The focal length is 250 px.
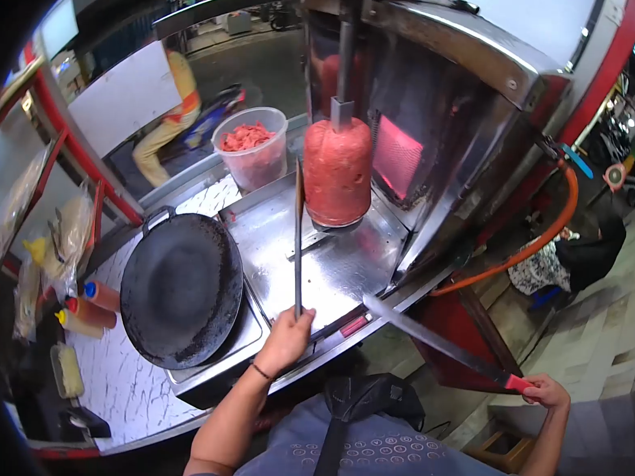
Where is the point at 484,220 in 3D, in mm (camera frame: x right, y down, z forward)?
(380, -44, 478)

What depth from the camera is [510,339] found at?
1334 millimetres

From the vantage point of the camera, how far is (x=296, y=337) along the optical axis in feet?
1.153

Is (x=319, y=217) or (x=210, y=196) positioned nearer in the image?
(x=319, y=217)

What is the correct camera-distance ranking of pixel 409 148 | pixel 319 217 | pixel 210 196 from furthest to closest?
pixel 210 196, pixel 319 217, pixel 409 148

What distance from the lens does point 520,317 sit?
1438mm

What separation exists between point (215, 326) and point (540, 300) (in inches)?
94.80

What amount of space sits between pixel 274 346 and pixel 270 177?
1.691 ft

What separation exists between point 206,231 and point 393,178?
1.393ft

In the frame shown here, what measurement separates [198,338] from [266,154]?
18.70 inches

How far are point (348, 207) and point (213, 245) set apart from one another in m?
0.289

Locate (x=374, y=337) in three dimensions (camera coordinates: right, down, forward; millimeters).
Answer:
(326, 591, 1365)

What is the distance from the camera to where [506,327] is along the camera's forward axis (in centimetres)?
138.8

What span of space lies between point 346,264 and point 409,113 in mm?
362

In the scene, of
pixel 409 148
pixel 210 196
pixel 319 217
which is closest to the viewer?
pixel 409 148

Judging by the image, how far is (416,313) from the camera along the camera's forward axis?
103.8 cm

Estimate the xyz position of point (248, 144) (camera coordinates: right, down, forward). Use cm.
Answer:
(-19.9, -26.0, 64.7)

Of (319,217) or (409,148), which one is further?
(319,217)

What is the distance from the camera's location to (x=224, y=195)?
75.9 cm

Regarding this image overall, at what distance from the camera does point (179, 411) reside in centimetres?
46.6

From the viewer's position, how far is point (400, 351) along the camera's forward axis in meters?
1.317

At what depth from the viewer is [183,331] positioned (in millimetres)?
416
